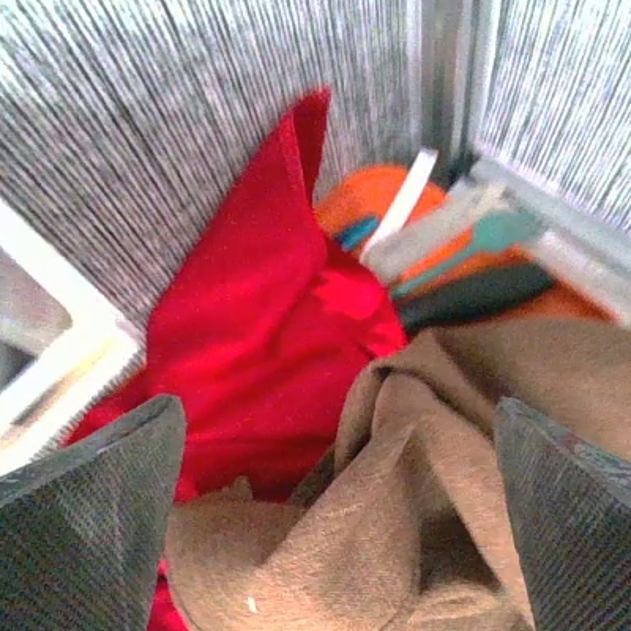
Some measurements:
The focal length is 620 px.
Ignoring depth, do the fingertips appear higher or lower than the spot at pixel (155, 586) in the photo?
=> higher
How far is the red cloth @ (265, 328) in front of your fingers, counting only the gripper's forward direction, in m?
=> approx. 0.149m
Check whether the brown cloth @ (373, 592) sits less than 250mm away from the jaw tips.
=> yes
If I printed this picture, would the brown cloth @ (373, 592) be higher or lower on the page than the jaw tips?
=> lower
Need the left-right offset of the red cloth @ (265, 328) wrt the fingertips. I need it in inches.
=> 1.5in to the left
